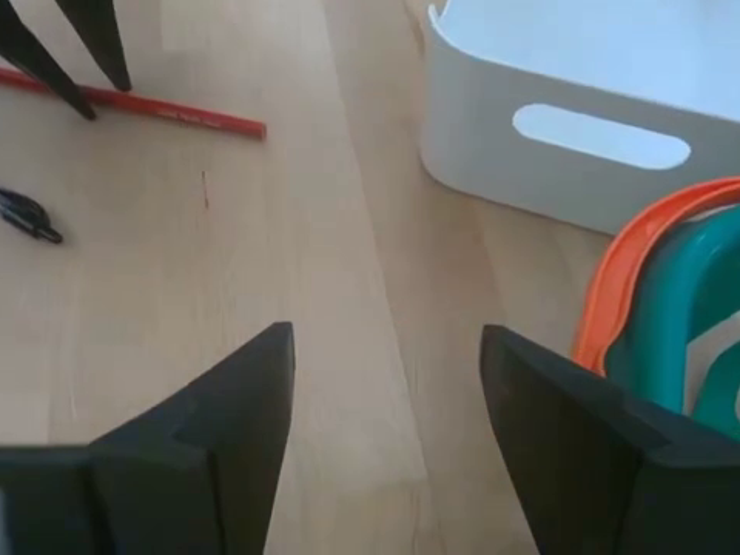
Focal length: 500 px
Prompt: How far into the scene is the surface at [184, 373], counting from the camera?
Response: 19.7 centimetres

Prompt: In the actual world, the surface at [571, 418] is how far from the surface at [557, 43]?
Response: 26.5 centimetres

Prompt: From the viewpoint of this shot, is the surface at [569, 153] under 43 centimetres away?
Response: yes

